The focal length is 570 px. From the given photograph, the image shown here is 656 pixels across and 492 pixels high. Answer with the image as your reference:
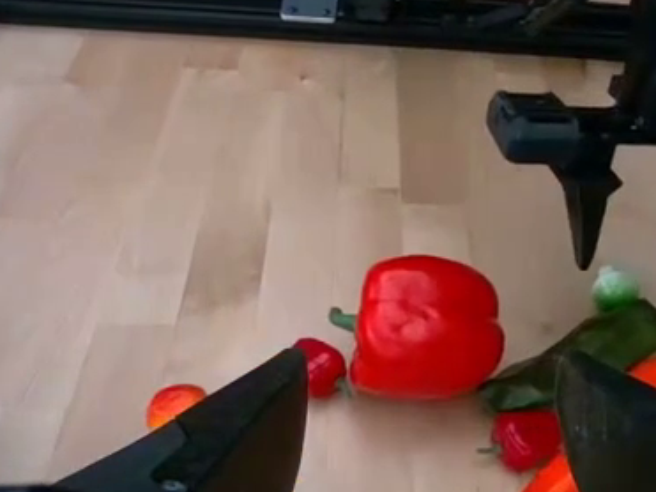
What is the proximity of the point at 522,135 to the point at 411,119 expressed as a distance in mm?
220

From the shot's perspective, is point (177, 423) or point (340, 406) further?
point (340, 406)

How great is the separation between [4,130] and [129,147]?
9.8 centimetres

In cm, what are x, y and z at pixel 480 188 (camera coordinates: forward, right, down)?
(42.5, 11.5, -4.3)

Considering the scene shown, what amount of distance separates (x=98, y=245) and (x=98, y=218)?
0.024 m

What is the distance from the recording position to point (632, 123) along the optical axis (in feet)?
0.895

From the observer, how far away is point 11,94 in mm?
490

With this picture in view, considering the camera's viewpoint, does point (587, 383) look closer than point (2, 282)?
Yes

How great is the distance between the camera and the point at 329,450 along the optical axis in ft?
0.992

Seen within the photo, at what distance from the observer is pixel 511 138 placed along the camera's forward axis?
266 millimetres

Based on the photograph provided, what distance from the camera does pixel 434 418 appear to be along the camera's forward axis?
0.312 m

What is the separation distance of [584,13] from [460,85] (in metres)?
0.172

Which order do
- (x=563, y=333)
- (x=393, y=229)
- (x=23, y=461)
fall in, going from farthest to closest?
(x=393, y=229) > (x=563, y=333) > (x=23, y=461)

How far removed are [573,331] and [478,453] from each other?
9.4 cm

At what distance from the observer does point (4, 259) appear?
0.384 m

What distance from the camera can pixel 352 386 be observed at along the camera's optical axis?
0.325 metres

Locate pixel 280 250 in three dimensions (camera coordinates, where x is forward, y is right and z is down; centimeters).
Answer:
(38.8, -3.1, 0.3)

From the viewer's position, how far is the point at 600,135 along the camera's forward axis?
27.0 cm

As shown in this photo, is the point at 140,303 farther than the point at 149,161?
No

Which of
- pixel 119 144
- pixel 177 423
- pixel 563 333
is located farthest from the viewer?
pixel 119 144

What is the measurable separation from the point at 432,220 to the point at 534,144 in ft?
0.481

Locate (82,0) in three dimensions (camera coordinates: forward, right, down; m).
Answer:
(0.556, -0.223, -0.224)

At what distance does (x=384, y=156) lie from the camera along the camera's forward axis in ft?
1.461
